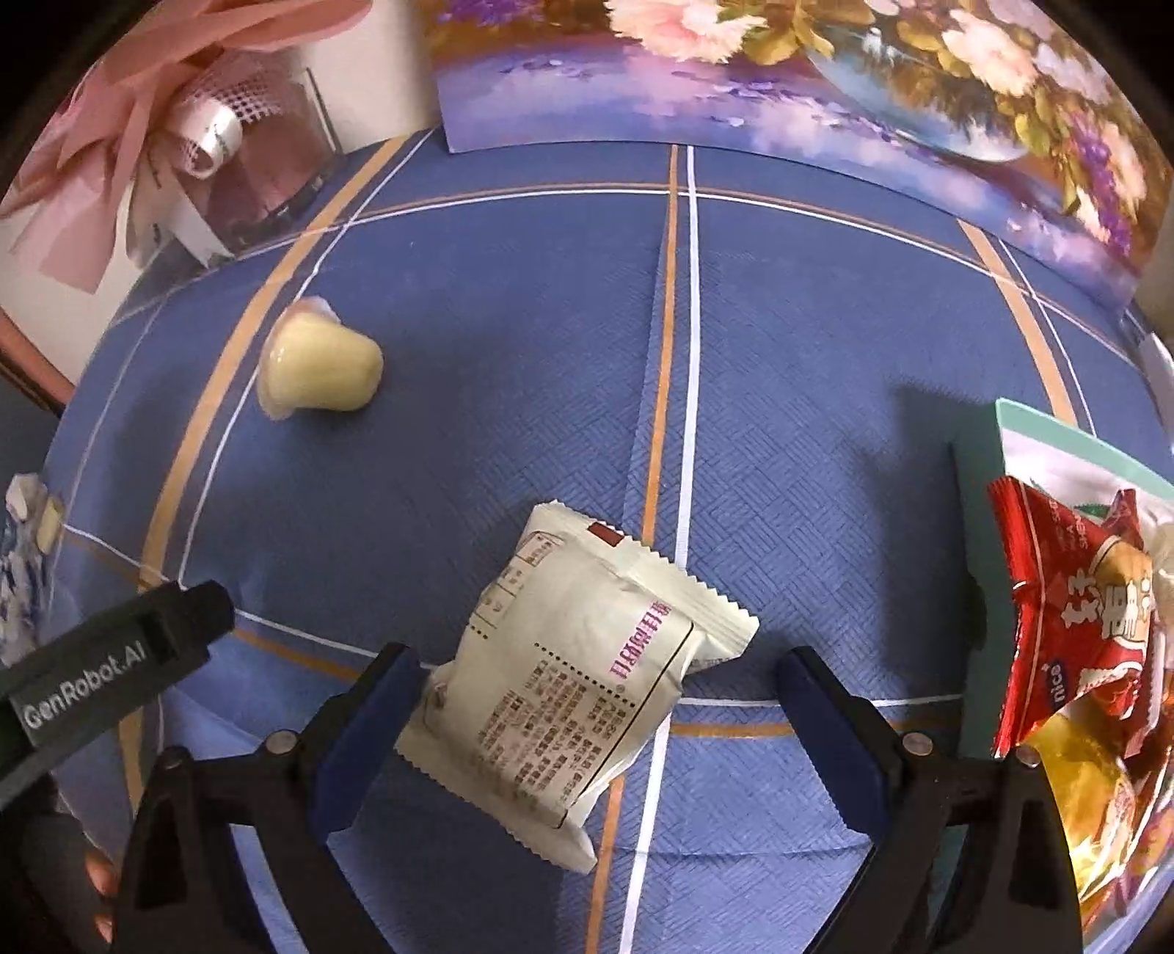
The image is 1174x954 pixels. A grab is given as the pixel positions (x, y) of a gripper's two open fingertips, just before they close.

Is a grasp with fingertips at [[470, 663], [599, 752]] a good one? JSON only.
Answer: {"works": false, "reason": "too_narrow"}

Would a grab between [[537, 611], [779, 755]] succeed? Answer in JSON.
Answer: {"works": false, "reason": "finger_hits_object"}

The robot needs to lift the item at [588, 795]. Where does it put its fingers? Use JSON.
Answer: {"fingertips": [[444, 609], [681, 764]]}

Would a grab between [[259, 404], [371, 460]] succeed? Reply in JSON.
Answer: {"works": false, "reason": "slips"}

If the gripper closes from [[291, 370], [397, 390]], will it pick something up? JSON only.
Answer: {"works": true}

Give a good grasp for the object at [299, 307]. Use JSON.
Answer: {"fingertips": [[253, 466], [384, 300]]}

